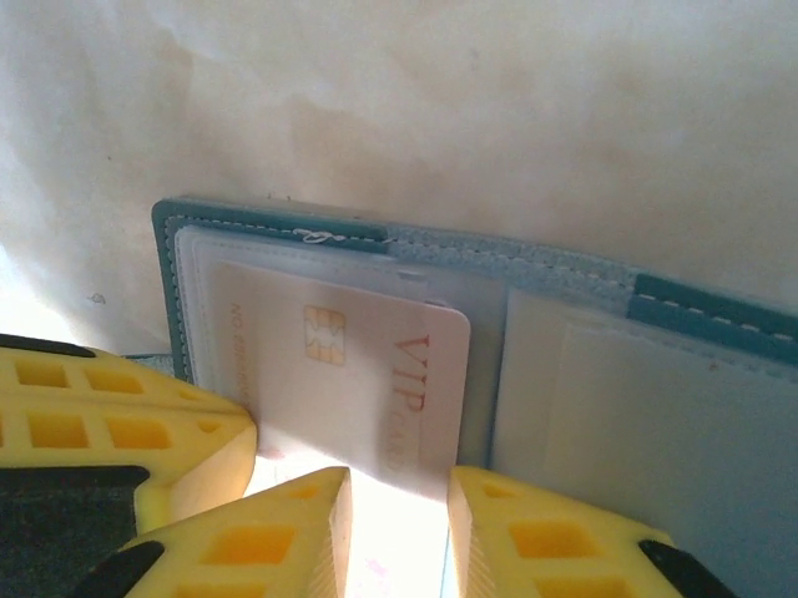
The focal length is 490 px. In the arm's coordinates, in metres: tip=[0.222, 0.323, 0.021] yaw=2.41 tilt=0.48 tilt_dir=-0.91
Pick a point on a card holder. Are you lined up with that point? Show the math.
Card holder: pixel (698, 318)
Going straight down, the gripper lands at: (408, 480)
Offset right in the picture ≈ 0.042 m
Offset up in the picture ≈ 0.039 m
Picture right, in the arm's axes = (cos(yaw), sin(yaw)) = (cos(2.41), sin(2.41)) = (-0.744, 0.668)
Picture up, in the arm's axes = (-sin(yaw), cos(yaw)) = (-0.668, -0.744)
Move = offset right × picture right + offset up × picture up = 0.042 × (-0.744, 0.668) + 0.039 × (-0.668, -0.744) = (-0.057, -0.001) m
Target = tip + move = (0.222, 0.323) + (-0.057, -0.001) = (0.165, 0.322) m
Distance to move = √((-0.057)² + (-0.001)²) = 0.057 m
Lined up (within 0.02 m)? 0.057 ≥ 0.02, so no
